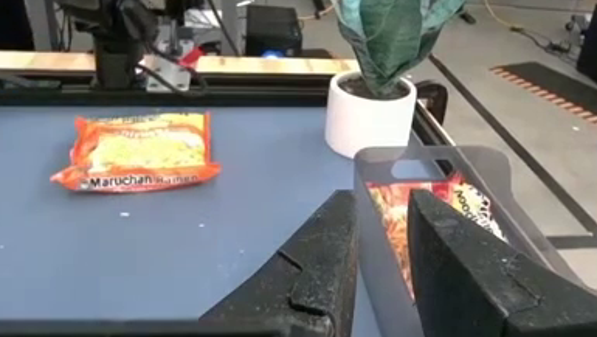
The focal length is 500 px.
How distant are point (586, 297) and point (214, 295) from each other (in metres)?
0.34

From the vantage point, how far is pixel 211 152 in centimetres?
54.1

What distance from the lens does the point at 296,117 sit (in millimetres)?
623

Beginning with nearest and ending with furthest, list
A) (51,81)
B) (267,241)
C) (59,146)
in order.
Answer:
(267,241) → (59,146) → (51,81)

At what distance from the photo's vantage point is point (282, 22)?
2.07 m

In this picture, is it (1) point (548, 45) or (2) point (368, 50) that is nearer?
(2) point (368, 50)

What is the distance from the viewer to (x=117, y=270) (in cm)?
39.2

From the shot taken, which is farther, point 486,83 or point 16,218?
point 486,83

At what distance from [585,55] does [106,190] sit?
11.216 feet

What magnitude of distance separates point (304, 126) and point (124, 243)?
0.843 feet

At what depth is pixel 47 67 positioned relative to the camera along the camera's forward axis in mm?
648

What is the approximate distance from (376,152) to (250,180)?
0.472 ft

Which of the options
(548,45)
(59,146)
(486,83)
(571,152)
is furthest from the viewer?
(548,45)

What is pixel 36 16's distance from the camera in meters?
1.52

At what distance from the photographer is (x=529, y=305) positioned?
0.196 feet

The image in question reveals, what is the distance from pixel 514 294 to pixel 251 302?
3.3cm

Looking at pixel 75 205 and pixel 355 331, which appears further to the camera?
pixel 75 205

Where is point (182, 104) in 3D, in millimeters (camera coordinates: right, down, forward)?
(-140, -79, 627)

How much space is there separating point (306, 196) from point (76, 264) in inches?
7.81

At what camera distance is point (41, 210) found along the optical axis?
446mm

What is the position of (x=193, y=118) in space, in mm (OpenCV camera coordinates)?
(-111, -54, 548)

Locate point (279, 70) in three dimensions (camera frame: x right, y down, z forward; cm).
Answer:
(-2.4, -13.6, 69.5)

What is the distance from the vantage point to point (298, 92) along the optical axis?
0.65m
